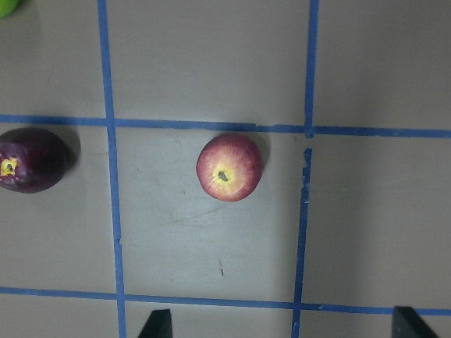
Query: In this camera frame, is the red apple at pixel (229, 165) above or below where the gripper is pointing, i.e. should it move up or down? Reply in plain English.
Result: Shift up, then it points at the red apple at pixel (229, 165).
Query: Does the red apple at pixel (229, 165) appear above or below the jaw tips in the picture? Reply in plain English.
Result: The red apple at pixel (229, 165) appears above the jaw tips in the picture.
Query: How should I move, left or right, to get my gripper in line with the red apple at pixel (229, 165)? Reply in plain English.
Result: Looks like left.
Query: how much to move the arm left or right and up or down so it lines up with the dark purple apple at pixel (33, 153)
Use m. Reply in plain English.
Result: Correction is 0.249 m to the left and 0.066 m up.
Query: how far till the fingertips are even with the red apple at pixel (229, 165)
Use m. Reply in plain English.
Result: 0.234 m or so.
